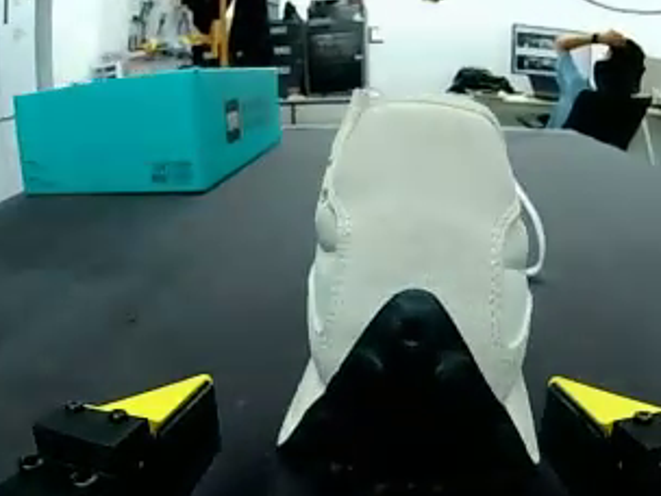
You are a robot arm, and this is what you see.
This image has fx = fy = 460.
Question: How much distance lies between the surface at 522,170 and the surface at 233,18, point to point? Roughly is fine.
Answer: I'd say 2.3 meters.

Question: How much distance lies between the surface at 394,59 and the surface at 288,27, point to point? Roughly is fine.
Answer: I'd say 0.8 meters.

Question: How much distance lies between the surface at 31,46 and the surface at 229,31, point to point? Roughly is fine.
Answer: I'd say 1.7 meters.

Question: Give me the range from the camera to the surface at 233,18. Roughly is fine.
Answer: I'd estimate 2.3 meters.

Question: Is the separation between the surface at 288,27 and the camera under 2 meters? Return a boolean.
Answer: False

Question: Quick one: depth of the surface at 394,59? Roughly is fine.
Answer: About 3.0 meters from the camera.

